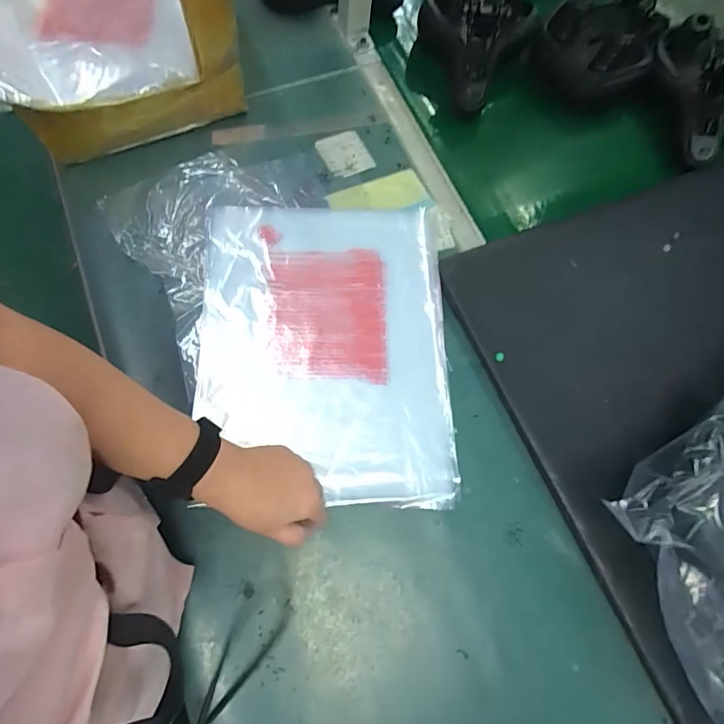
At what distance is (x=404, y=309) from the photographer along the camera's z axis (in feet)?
1.985

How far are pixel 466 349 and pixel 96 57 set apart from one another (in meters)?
0.665

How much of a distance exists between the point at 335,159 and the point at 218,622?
2.049 feet

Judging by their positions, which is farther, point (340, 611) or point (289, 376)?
point (289, 376)

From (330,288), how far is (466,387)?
22.0 centimetres

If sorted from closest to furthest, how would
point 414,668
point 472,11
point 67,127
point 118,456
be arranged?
point 118,456 → point 414,668 → point 67,127 → point 472,11

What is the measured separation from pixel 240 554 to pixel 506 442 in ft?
1.106

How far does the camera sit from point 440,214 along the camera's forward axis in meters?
0.653

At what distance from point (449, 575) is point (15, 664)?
42.4 cm

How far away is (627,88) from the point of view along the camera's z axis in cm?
70.7

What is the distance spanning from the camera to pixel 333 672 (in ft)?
1.538

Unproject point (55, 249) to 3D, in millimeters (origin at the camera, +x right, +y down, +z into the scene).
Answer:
(-1104, -406, 1520)

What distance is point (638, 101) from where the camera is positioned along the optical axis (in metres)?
0.719

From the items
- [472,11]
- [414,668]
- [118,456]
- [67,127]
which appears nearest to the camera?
[118,456]

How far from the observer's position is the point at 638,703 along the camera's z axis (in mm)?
490

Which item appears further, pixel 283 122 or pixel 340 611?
pixel 283 122

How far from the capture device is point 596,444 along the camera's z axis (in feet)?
1.851

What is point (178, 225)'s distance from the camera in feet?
1.980

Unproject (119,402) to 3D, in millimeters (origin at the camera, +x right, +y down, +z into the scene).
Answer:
(-195, 32, 346)

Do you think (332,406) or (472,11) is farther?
(472,11)

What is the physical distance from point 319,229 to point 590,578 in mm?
543

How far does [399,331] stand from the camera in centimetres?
59.5

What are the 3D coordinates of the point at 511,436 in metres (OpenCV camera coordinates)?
(0.182, 0.091, 0.565)
